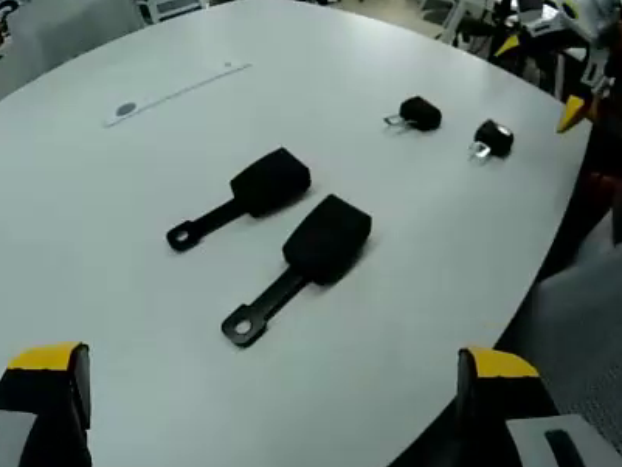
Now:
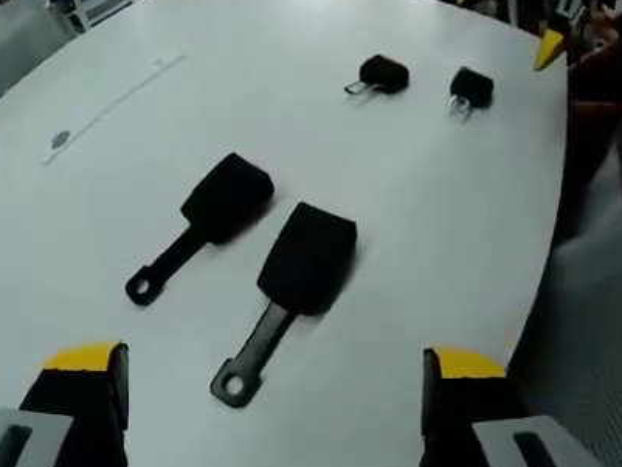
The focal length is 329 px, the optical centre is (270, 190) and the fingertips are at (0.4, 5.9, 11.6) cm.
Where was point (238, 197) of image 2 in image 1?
[279, 182]
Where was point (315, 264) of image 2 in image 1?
[333, 245]
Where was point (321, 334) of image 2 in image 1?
[327, 302]
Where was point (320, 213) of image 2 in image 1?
[345, 205]
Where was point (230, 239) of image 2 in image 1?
[266, 214]
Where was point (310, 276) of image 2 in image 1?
[326, 253]
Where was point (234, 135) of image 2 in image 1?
[284, 136]
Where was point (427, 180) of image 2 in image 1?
[439, 204]
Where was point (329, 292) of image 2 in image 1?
[340, 269]
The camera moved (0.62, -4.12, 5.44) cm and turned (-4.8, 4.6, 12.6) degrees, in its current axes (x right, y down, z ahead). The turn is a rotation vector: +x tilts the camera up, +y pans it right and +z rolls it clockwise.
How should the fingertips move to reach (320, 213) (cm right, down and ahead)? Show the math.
In image 1: (345, 205)
Lens distortion: small
Corrected for the turn = (345, 205) rotated by (4.8, -4.6, -12.6) degrees = (316, 164)
Shift in y = 164 - 213 = -49 px
Pixels from centre = 164 - 190 = -26 px
Depth = (focal length * move down - pixels from centre * move ahead) / shift = (329 * (-4.12) - (-26) * 5.44) / (-49) = (-1355.48 - (-141.44)) / (-49) = -1214.04 / (-49) = 24.8 cm
Right of the camera = (x - centre x) * depth / focal length = (320 - 270) * 24.8 / 329 = 3.8 cm
Down from the camera = (y - centre y) * depth / focal length = (213 - 190) * 24.8 / 329 = 1.7 cm
Offset = (right, down, depth) - fingertips = (3.8, 1.7, 24.8) - (0.4, 5.9, 11.6) = (3.4, -4.2, 13.2) cm
If I closed now, would that point be between the fingertips? no
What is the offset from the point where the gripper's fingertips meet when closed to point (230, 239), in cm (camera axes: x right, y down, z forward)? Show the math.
In image 1: (266, 214)
Lens distortion: small
Corrected for the turn = (266, 214) rotated by (4.8, -4.6, -12.6) degrees = (242, 190)
Shift in y = 190 - 239 = -49 px
Pixels from centre = 190 - 190 = 0 px
Depth = (focal length * move down - pixels from centre * move ahead) / shift = (329 * (-4.12) - 0 * 5.44) / (-49) = (-1355.48 - 0) / (-49) = -1355.48 / (-49) = 27.7 cm
Right of the camera = (x - centre x) * depth / focal length = (230 - 270) * 27.7 / 329 = -3.4 cm
Down from the camera = (y - centre y) * depth / focal length = (239 - 190) * 27.7 / 329 = 4.1 cm
Offset = (right, down, depth) - fingertips = (-3.4, 4.1, 27.7) - (0.4, 5.9, 11.6) = (-3.8, -1.8, 16.1) cm
If I closed now, would that point be between the fingertips? no
